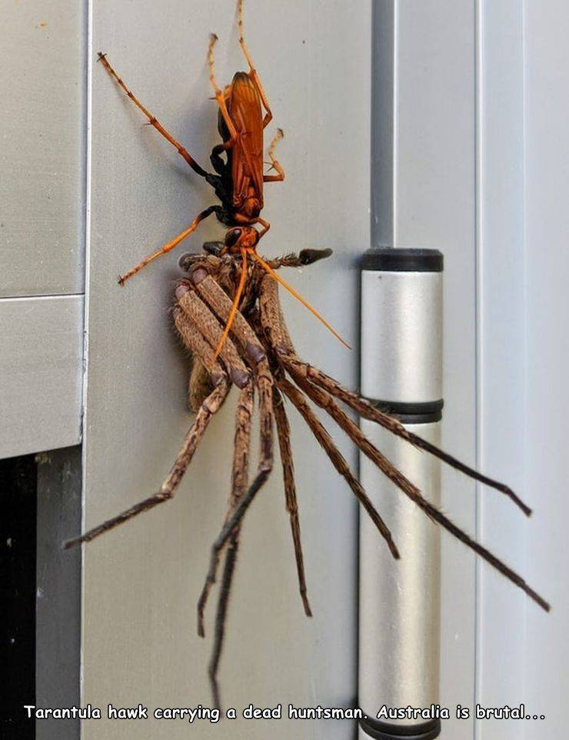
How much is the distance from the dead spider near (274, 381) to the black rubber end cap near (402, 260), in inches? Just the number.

2.2

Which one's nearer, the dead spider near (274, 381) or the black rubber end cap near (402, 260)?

dead spider

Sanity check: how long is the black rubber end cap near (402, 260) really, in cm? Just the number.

1.8

